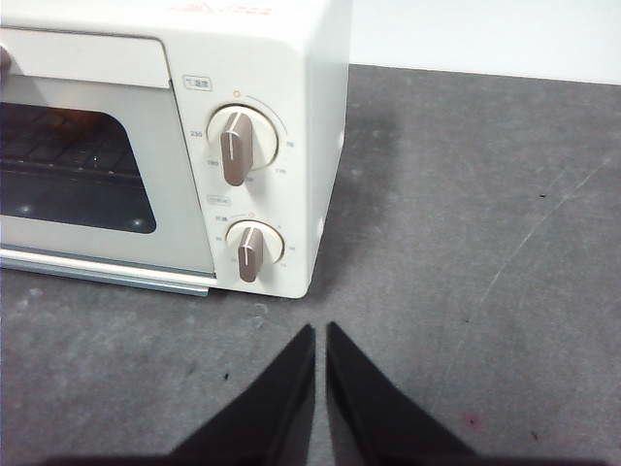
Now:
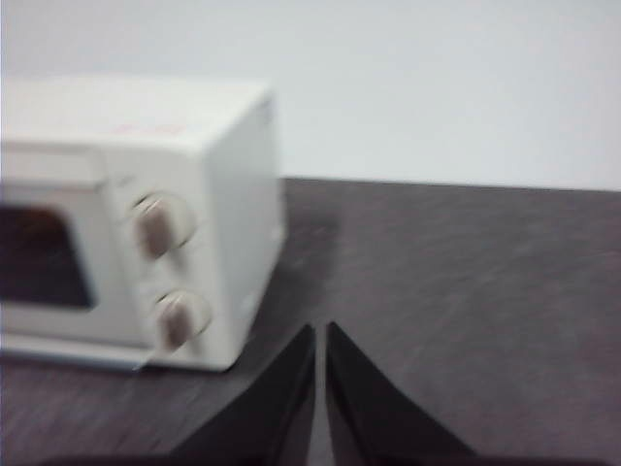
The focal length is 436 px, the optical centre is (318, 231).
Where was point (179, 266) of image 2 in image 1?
[257, 191]
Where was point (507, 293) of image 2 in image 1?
[594, 214]
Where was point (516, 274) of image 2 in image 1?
[602, 191]
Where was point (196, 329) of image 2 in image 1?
[268, 261]
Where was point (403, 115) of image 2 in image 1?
out of view
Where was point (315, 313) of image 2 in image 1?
[379, 231]
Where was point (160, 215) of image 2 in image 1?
[242, 134]
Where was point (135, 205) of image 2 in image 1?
[206, 117]
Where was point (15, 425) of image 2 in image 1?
[75, 351]
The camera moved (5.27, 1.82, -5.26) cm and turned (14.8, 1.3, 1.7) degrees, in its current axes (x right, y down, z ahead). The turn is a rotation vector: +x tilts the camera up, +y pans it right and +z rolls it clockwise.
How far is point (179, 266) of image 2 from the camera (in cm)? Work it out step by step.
In image 1: (257, 191)
Lens distortion: small
Without the rotation = (257, 191) rotated by (-14.8, -1.3, -1.7) degrees = (247, 306)
Parallax in x = 247 - 179 = 68 px
Pixels from centre = 247 - 318 = -71 px
Depth = (focal length · move right - pixels from centre · move ahead) / parallax = (436 · 5.27 - (-71) · (-5.26)) / 68 = (2297.72 - 373.46) / 68 = 1924.26 / 68 = 28.3 cm
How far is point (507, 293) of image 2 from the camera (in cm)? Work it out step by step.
In image 1: (594, 214)
Lens distortion: small
Without the rotation = (594, 214) rotated by (-14.8, -1.3, -1.7) degrees = (587, 319)
Parallax in x = 587 - 507 = 80 px
Pixels from centre = 587 - 318 = 269 px
Depth = (focal length · move right - pixels from centre · move ahead) / parallax = (436 · 5.27 - 269 · (-5.26)) / 80 = (2297.72 - (-1414.94)) / 80 = 3712.66 / 80 = 46.4 cm
